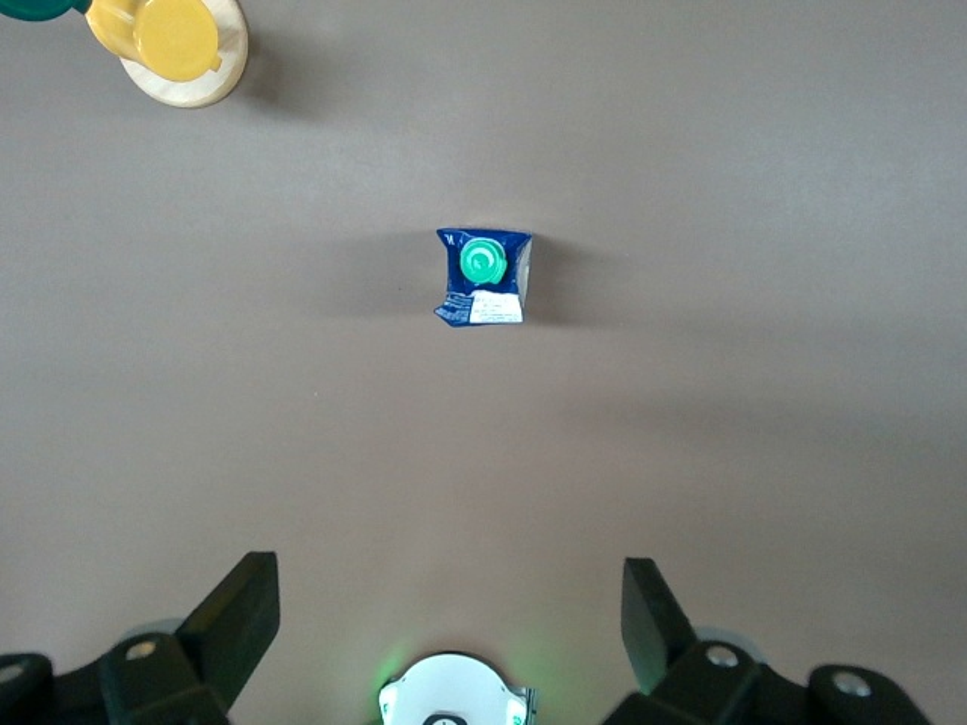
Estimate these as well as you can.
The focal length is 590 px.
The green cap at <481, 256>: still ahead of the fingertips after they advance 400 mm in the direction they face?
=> No
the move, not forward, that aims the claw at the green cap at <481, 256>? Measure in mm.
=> 5 mm to the right and 120 mm up should do it.
